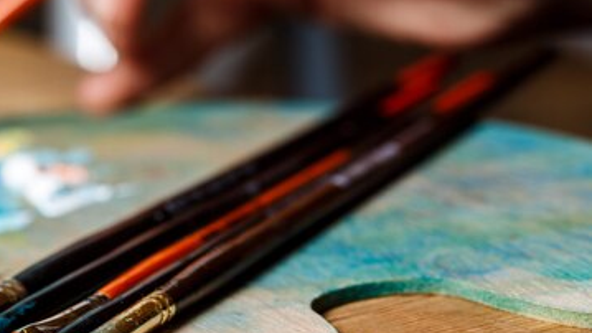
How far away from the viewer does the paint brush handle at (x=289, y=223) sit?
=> Roughly 21.2in.
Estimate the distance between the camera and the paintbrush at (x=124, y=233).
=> Roughly 20.9in.
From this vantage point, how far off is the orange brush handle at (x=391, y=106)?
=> Roughly 25.4in.
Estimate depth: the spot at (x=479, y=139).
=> Roughly 24.7in.
